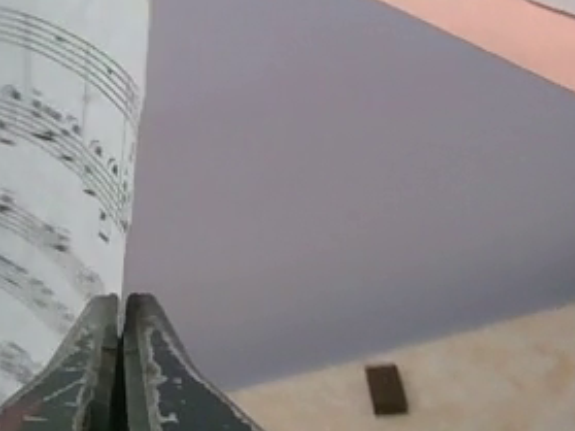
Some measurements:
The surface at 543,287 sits 1.021 m from the camera.
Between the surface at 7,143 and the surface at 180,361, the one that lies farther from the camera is the surface at 7,143.
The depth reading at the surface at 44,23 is 0.165 m.
